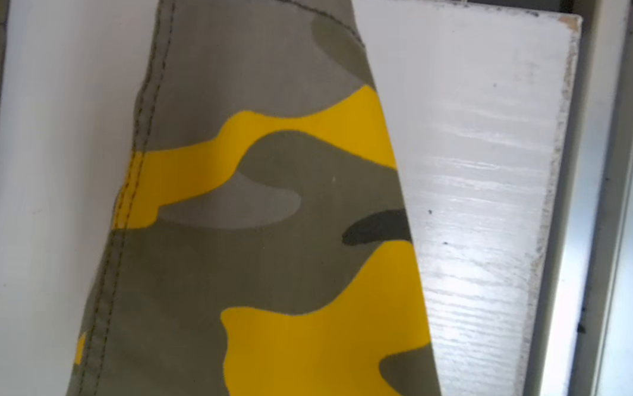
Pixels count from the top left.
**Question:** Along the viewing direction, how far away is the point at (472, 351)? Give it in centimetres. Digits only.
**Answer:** 14.4

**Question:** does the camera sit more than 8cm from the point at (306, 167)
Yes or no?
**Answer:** Yes.

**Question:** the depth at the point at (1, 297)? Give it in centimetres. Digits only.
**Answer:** 14.8

